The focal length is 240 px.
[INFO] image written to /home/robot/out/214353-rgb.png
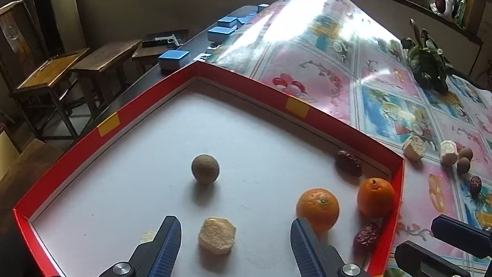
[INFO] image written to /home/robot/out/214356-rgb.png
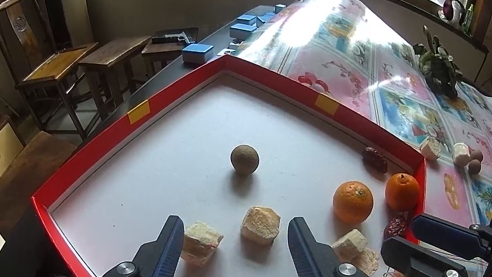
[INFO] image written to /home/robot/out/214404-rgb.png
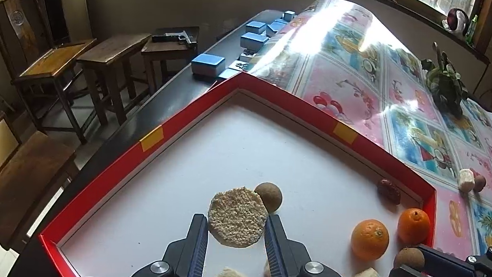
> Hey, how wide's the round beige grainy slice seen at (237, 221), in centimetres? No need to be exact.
3 centimetres
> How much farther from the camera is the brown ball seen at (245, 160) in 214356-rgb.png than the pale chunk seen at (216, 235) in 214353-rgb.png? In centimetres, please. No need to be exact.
3 centimetres
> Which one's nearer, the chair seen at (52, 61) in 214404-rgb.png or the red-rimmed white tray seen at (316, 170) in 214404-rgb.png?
the red-rimmed white tray
